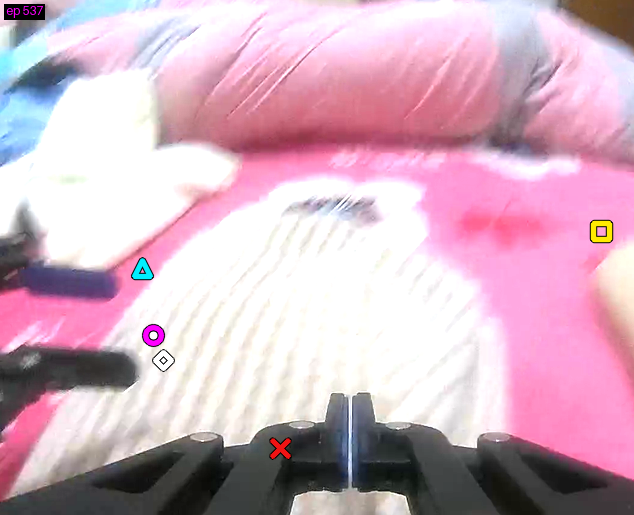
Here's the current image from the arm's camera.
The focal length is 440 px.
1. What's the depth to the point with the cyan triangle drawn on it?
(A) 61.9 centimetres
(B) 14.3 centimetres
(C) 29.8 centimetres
C
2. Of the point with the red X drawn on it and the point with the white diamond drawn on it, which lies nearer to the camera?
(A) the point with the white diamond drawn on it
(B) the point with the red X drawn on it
B
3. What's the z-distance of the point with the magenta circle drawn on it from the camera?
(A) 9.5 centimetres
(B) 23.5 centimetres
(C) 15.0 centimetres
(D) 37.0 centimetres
B
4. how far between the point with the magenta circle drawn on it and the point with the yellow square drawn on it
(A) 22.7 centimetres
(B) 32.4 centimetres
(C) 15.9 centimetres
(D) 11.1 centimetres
B
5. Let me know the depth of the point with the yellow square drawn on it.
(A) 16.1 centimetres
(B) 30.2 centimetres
B
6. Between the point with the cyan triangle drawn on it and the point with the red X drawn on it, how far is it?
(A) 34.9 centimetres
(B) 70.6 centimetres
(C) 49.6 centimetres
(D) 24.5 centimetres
D
